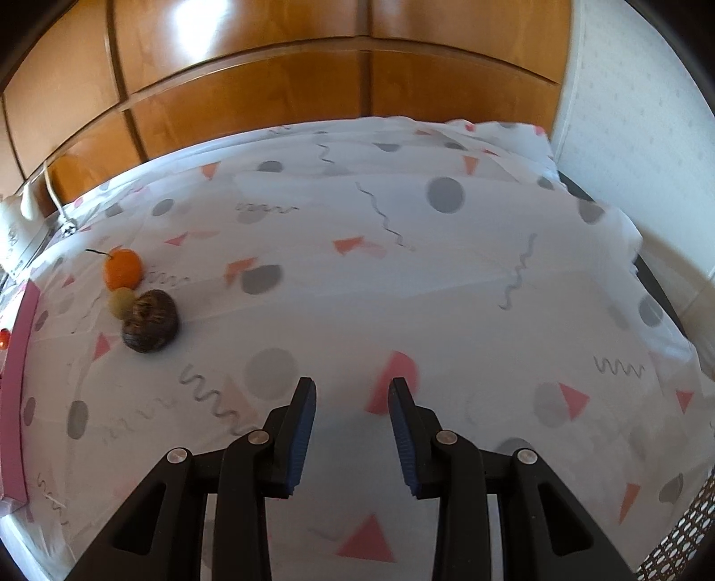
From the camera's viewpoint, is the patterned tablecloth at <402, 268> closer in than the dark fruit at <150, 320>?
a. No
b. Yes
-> a. No
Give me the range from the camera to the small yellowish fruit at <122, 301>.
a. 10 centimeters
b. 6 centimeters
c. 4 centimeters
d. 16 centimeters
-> d. 16 centimeters
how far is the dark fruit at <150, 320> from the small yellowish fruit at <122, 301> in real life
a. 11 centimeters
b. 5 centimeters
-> b. 5 centimeters
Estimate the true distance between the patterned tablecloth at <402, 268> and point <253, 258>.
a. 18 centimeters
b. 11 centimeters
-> b. 11 centimeters
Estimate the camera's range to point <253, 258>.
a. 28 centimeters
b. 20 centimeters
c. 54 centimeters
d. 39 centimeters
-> b. 20 centimeters
